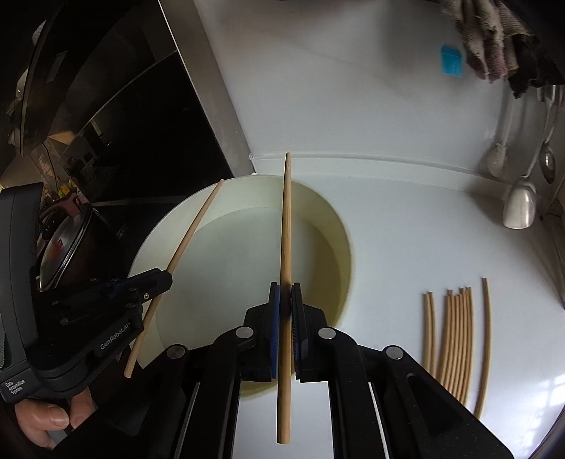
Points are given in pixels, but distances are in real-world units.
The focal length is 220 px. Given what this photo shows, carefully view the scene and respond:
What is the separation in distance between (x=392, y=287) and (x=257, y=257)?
177mm

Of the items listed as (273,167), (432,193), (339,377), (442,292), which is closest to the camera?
(339,377)

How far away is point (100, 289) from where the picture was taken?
5.19 inches

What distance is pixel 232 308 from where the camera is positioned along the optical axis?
24.4 cm

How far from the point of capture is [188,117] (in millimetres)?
272

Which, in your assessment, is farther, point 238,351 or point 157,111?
point 157,111

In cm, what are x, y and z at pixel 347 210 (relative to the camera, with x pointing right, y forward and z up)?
(9.9, 32.9, 4.8)

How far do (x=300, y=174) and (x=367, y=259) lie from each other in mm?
216

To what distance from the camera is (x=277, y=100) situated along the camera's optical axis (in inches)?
11.93

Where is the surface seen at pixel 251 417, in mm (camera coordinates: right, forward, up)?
(-36, 181, -197)

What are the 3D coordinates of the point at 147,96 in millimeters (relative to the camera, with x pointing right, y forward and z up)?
(-224, 244, 238)

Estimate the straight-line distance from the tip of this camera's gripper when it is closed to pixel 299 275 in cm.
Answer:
12.4

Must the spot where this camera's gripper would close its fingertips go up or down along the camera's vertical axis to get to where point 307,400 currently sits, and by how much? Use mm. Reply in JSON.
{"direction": "down", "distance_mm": 133}

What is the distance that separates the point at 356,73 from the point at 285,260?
28.6 centimetres

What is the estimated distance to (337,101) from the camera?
27.8 cm

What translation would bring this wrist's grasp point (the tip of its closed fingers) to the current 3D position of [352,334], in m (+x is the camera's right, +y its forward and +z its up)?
(0.076, 0.090, -0.069)

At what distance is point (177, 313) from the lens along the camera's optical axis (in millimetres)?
254

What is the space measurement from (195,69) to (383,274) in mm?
387

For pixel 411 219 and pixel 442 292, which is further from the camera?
pixel 411 219

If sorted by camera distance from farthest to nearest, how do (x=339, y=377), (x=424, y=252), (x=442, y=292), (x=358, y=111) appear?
1. (x=358, y=111)
2. (x=424, y=252)
3. (x=442, y=292)
4. (x=339, y=377)

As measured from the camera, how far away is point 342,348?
0.215ft

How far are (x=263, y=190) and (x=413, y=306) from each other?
254 millimetres

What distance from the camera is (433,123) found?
9.55 inches

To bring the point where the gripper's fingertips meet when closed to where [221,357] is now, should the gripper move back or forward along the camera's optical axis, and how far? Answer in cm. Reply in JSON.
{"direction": "back", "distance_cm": 6.8}

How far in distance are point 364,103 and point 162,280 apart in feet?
1.140

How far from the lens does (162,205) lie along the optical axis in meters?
0.469

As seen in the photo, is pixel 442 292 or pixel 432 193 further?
pixel 432 193
